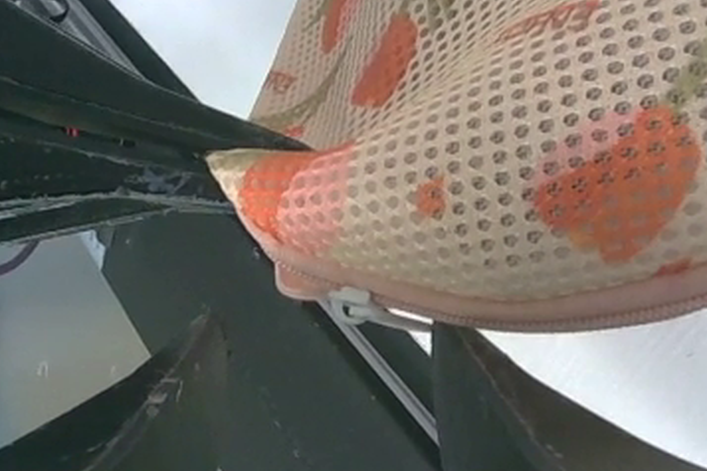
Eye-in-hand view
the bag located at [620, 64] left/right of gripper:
right
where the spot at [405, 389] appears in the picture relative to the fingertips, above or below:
below
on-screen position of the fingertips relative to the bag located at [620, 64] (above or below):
below
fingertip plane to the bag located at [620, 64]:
7 mm
